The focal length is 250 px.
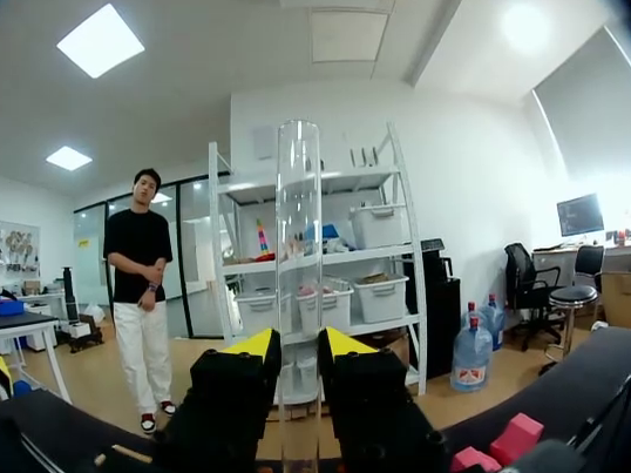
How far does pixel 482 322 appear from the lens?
4.973 ft

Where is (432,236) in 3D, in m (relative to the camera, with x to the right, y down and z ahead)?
(0.932, -0.002, 1.826)

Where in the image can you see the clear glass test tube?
(299, 297)

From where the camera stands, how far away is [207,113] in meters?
2.245

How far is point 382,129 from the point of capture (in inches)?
74.96

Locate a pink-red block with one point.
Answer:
(521, 436)

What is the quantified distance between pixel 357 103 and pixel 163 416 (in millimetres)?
2905

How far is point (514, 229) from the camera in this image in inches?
69.98

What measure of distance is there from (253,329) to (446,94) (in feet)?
8.540

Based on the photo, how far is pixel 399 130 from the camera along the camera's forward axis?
1898mm

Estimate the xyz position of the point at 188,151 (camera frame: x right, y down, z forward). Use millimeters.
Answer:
(-1731, -1170, 2938)

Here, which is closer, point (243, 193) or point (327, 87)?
point (243, 193)

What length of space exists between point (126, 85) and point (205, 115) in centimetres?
99.7

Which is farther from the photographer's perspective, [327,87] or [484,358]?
[327,87]

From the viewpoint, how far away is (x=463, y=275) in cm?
179.1

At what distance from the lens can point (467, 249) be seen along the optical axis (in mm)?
1803

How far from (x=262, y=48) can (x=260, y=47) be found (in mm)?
19

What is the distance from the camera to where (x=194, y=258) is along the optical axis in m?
3.126
